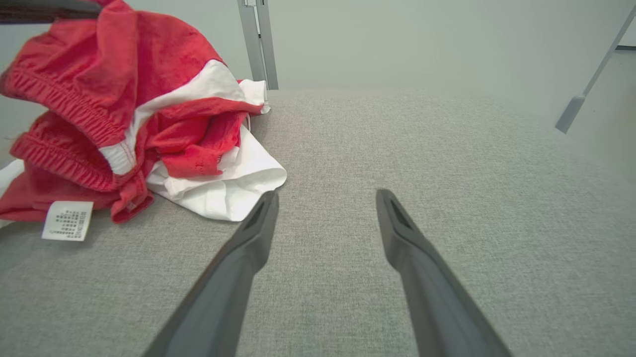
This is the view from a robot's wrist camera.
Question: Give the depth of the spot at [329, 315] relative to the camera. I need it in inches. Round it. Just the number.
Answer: 6

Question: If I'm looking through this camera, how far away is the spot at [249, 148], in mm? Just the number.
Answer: 225

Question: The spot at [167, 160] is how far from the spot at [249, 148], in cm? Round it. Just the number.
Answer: 7

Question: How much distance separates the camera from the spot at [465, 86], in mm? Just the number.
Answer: 728

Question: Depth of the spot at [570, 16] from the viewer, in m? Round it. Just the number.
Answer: 0.59

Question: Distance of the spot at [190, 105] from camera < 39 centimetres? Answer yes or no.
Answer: yes

